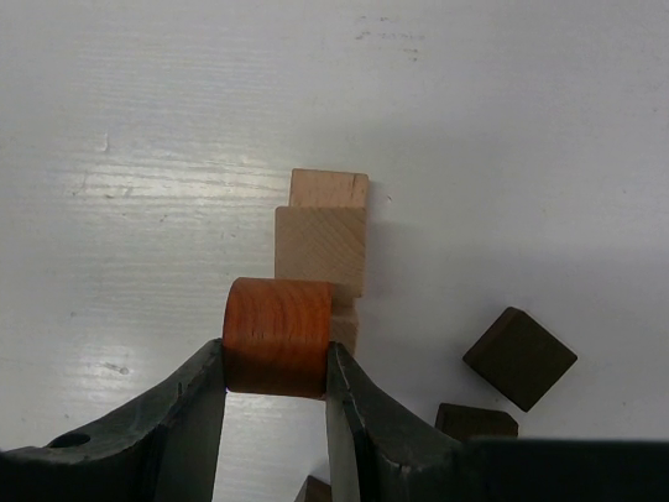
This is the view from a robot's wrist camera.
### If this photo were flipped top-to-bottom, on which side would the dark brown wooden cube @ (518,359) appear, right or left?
right

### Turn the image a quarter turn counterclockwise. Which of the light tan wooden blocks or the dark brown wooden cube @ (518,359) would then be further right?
the dark brown wooden cube

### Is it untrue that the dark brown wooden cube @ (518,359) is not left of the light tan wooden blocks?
no

